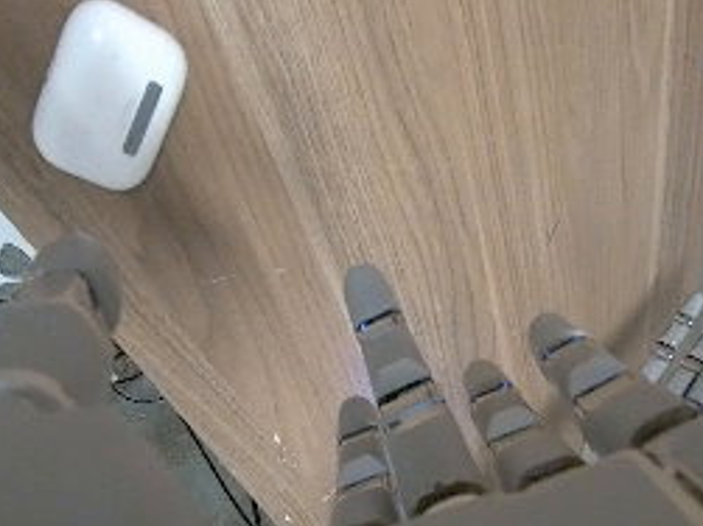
Using depth, how far is point [273, 510] from point [211, 334]?
A. 31.7 centimetres
B. 15.3 centimetres
B
How far apart are the case at [110, 93] and point [200, 253] in real space, point to point?
A. 8.8 centimetres
B. 4.4 centimetres
C. 2.3 centimetres
A
Where along the depth axis is the case at [110, 93], counting from the camera?
A. 23.2 centimetres
B. 37.2 centimetres
C. 59.6 centimetres
A
Report the depth value at point [197, 339].
A. 49.6 centimetres
B. 32.2 centimetres
B
Depth reading at point [219, 188]?
A. 62.9 centimetres
B. 29.5 centimetres
B
